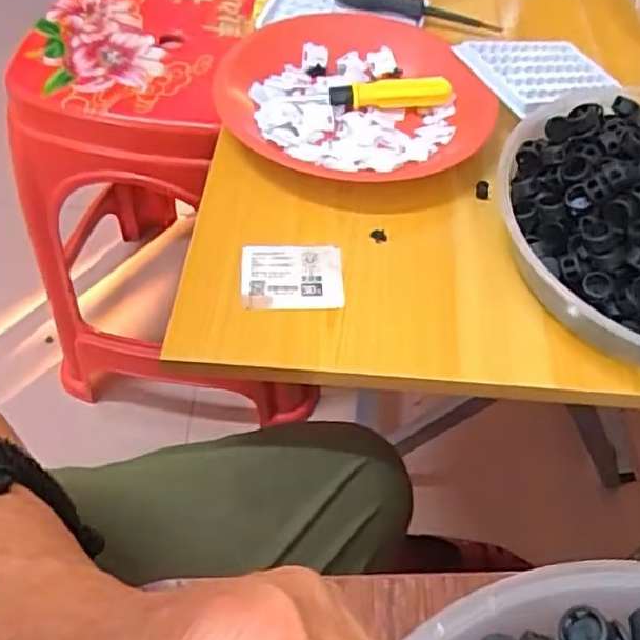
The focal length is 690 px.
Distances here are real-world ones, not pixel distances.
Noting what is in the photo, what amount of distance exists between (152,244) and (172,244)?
0.106 feet

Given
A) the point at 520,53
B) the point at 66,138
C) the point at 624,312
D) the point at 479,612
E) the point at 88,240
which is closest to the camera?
the point at 479,612

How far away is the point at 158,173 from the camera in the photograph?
24.82 inches

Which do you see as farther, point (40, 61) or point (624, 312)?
point (40, 61)

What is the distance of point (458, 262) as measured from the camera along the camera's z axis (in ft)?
1.591

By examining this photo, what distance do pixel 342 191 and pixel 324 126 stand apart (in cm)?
7.5

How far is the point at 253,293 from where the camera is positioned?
0.401 metres

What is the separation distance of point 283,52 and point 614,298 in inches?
12.25

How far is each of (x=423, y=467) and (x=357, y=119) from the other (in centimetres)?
51.6

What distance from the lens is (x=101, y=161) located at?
0.631 meters

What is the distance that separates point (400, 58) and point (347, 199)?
6.33 inches

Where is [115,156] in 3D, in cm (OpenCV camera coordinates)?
(-17.7, -14.4, 62.6)

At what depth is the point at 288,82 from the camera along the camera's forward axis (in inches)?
20.17

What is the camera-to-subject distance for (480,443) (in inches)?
32.71

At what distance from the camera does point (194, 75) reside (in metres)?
0.636

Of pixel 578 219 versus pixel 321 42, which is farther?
pixel 321 42

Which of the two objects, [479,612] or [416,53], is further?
[416,53]

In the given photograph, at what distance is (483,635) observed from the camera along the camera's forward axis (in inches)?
8.77

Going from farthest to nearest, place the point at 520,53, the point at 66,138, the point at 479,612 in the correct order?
the point at 66,138 > the point at 520,53 > the point at 479,612

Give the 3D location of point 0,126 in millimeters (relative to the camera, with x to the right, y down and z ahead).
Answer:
(-745, -456, 1709)

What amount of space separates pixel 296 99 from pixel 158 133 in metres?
0.165

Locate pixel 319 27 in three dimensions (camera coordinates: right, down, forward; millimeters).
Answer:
(1, -230, 546)

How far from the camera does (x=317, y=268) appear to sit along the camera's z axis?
16.31 inches
